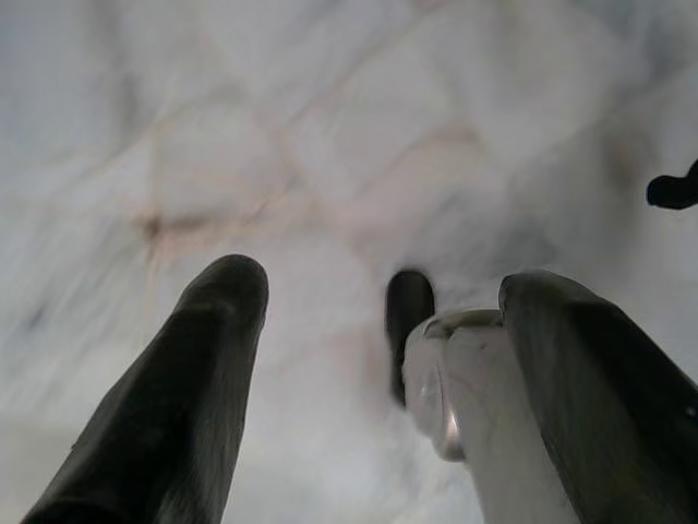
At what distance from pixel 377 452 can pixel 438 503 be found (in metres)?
0.110

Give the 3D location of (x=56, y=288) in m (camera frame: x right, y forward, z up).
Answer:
(-0.425, 0.623, -0.037)

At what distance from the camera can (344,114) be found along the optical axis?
2.079 feet

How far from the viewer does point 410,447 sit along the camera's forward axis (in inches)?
24.14

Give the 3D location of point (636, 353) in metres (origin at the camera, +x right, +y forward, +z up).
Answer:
(0.041, 0.065, -0.013)

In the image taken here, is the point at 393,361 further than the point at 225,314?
Yes

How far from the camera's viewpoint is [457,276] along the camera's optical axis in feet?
2.042

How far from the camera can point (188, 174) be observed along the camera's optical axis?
0.630m

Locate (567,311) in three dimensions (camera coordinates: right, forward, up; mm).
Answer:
(36, 75, -8)

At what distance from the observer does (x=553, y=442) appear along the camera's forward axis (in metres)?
0.076

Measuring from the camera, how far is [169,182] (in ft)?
2.066

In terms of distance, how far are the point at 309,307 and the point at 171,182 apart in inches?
10.44

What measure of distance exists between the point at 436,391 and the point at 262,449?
424mm

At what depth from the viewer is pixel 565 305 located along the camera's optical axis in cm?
7.7

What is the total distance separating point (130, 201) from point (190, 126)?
0.452 ft

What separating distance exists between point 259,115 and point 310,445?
0.472 meters

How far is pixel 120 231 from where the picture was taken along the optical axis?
2.058 ft

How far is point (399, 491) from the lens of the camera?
61.2cm

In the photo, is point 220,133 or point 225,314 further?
point 220,133

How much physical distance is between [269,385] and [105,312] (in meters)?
0.255
